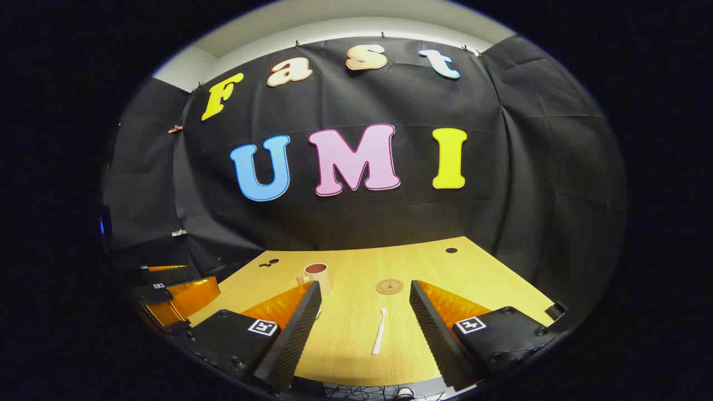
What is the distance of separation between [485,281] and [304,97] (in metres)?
1.029

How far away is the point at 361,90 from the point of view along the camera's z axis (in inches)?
23.92

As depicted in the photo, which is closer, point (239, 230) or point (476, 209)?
point (476, 209)

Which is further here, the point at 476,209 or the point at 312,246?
the point at 312,246

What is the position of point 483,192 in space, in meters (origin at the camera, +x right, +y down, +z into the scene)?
(0.607, -0.073, 0.717)

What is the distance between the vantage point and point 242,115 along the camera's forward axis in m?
0.617

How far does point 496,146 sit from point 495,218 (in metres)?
0.430

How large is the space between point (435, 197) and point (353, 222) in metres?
0.389

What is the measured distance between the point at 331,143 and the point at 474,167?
0.653 m

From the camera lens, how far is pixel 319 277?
49.0cm

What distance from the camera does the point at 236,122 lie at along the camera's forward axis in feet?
2.053

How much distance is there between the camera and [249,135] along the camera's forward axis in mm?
651

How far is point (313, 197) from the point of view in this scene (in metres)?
0.754

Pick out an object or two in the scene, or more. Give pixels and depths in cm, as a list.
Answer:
- brush [380, 331]: 32.0 cm

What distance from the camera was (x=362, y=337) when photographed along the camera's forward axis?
304 millimetres

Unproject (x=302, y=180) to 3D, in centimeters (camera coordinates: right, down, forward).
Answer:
(-23.5, -12.5, 72.3)

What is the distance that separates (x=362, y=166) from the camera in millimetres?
707
